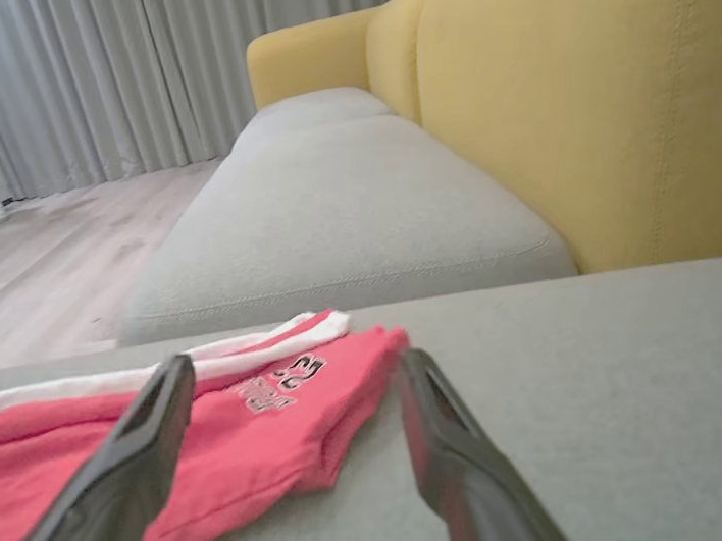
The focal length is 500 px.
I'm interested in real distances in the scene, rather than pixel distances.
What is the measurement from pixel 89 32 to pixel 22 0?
17.43 inches

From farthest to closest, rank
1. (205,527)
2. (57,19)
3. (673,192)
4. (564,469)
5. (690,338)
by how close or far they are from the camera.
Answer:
1. (57,19)
2. (673,192)
3. (690,338)
4. (564,469)
5. (205,527)

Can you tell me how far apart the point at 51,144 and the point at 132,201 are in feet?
3.931

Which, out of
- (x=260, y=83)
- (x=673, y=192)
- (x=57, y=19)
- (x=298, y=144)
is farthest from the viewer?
(x=57, y=19)

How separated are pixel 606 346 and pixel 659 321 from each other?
5.0 centimetres

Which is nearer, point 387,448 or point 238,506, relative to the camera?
point 238,506

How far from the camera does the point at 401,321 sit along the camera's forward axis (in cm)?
38.3

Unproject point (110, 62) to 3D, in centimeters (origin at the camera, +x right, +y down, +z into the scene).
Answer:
(-166.8, -139.3, 332.1)

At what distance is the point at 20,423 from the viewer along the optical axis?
0.239m

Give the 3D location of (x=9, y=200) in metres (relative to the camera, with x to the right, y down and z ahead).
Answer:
(-2.614, -0.544, 3.505)

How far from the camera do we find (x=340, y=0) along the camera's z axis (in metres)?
3.393

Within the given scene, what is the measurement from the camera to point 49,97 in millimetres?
3346

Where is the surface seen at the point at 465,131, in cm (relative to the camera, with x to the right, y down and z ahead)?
(20.4, -27.4, 108.7)

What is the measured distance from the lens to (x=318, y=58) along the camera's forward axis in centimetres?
265.7

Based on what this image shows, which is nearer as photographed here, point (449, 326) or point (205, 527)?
point (205, 527)

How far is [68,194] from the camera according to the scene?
3.386 m

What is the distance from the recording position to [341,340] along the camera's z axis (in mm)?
314

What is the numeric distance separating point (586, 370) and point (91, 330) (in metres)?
1.370

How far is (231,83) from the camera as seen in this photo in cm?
349.0

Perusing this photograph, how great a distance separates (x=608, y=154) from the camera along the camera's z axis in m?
0.572

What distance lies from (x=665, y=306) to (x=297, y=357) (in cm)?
24.9

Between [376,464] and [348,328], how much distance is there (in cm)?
14.1
